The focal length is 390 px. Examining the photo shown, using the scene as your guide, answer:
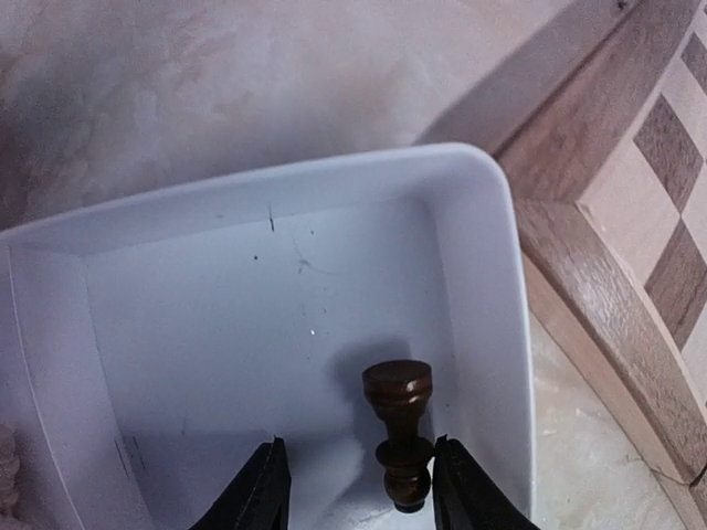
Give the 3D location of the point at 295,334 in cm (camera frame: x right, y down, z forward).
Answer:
(-1.5, 1.7, 9.8)

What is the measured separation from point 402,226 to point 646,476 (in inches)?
5.95

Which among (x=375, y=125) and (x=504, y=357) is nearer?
(x=504, y=357)

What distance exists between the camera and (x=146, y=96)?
98 millimetres

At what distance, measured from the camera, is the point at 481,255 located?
0.267 ft

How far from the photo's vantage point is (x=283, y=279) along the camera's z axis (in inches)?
3.86

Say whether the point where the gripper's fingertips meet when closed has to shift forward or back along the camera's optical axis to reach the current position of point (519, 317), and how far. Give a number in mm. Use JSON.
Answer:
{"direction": "back", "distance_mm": 24}

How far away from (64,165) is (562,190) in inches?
5.53

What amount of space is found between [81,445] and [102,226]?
0.057m

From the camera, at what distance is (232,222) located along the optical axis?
0.308 feet

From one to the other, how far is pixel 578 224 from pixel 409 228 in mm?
44

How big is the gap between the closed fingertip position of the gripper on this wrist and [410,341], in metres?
0.034

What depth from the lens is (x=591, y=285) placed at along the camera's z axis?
86 millimetres

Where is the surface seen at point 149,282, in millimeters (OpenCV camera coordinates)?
(-54, 4, 94)

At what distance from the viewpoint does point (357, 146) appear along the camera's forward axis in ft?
0.344

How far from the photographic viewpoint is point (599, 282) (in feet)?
0.283

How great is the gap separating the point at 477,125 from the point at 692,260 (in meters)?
0.083

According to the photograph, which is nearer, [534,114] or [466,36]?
[534,114]

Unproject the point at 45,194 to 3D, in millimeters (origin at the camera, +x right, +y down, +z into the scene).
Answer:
(-95, -22, 92)

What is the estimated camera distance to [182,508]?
0.303 ft

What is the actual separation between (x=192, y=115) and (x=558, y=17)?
138mm

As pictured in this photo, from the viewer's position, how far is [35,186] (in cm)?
9.2

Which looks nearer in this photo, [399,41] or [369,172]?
[369,172]

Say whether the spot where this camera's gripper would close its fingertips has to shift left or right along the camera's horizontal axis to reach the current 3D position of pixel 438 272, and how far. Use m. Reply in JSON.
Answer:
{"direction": "right", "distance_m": 0.021}

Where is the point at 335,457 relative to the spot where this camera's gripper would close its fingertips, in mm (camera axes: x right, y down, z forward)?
(-7, 2, 4)
